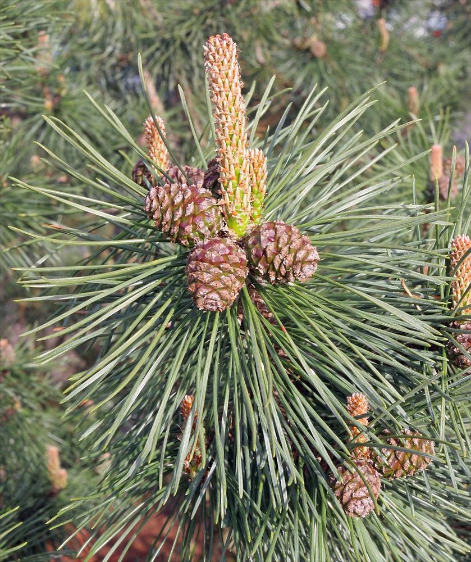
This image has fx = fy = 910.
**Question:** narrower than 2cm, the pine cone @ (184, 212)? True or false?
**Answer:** False

